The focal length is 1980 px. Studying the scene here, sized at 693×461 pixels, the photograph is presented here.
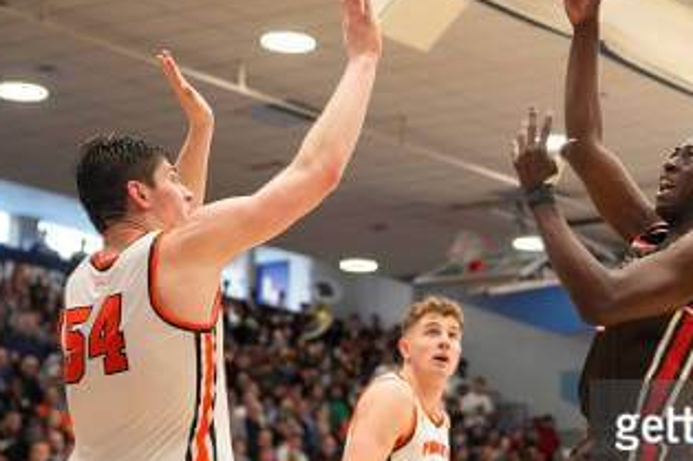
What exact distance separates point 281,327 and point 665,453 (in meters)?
19.5

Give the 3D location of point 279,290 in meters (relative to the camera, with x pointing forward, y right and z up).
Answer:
(28.27, -0.96, -0.85)

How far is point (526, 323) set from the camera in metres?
26.8

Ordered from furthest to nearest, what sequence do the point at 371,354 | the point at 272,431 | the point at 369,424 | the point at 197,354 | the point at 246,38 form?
the point at 371,354
the point at 272,431
the point at 246,38
the point at 369,424
the point at 197,354

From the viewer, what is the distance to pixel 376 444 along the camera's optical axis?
7.05 meters

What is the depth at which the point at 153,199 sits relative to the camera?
524cm

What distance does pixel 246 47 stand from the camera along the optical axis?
16311 millimetres

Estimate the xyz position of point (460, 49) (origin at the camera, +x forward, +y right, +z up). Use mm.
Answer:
(16171, 928, 1477)

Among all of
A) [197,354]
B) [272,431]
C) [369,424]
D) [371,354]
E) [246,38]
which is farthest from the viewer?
[371,354]

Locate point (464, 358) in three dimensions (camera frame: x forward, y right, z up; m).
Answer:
(28.65, 1.71, -1.86)

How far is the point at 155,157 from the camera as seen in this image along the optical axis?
529 cm

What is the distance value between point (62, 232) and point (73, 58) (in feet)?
28.2

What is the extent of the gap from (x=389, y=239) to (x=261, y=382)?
2.46 metres

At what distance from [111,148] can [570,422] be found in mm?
23902

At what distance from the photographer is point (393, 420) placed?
712cm

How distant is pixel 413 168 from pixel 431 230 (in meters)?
3.17

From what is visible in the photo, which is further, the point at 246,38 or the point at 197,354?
the point at 246,38

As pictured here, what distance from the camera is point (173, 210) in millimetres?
5261

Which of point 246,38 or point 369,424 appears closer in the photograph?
point 369,424

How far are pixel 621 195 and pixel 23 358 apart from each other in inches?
554

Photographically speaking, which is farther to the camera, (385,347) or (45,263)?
(385,347)

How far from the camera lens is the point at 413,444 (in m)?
7.27

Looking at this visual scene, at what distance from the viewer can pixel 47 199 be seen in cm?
2526
